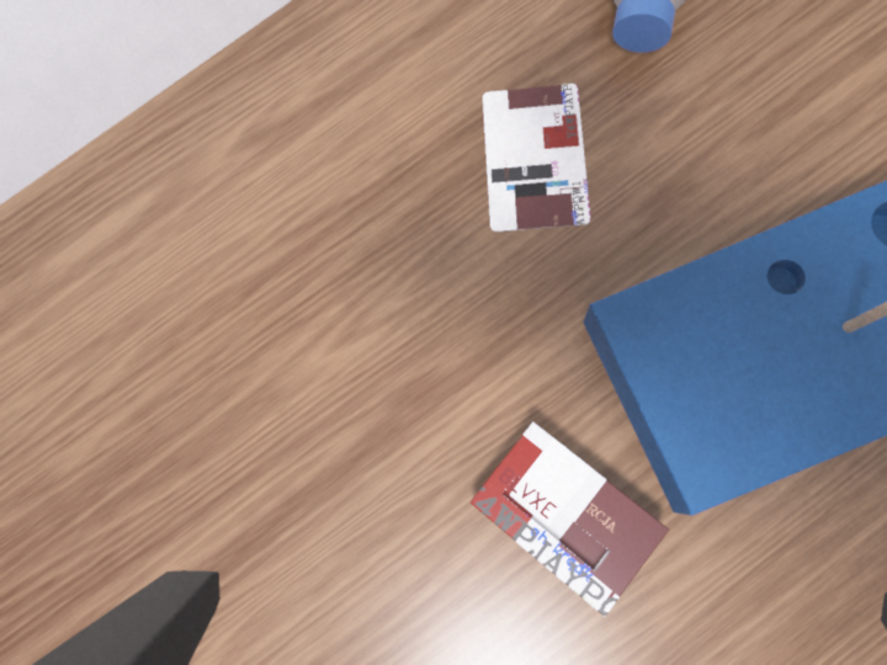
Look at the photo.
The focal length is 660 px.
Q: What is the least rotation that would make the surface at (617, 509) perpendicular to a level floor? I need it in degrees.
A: 90
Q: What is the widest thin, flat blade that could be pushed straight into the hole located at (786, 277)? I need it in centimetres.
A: 1.7
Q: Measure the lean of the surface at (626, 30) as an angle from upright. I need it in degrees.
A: 0
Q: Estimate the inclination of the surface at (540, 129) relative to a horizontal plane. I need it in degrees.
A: 0
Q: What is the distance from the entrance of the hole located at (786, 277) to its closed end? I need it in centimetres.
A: 1.0
